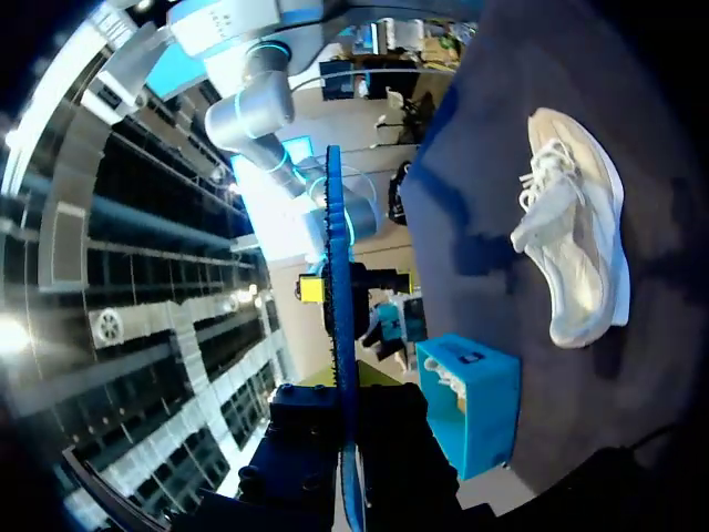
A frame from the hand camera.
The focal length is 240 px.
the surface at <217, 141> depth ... 0.4 m
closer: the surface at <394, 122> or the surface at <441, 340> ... The surface at <441, 340>
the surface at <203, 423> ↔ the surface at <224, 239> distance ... 4.9 m
